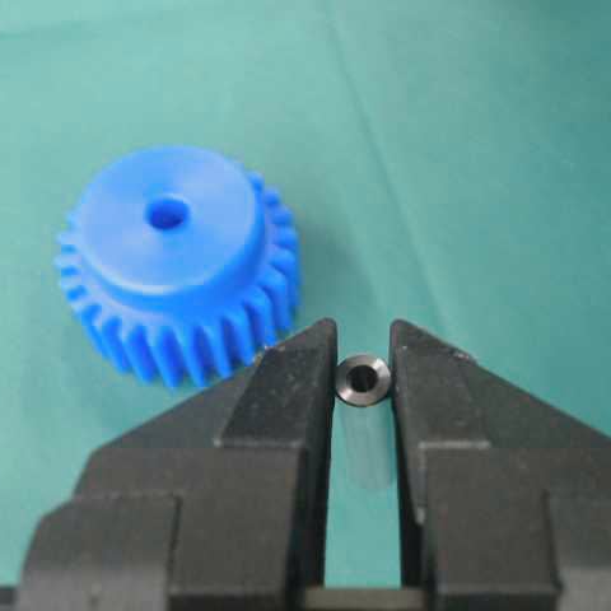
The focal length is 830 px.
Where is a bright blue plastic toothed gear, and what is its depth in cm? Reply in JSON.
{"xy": [178, 260], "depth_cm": 25.6}
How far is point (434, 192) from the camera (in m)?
0.328
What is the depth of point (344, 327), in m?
0.295
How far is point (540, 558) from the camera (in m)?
0.079
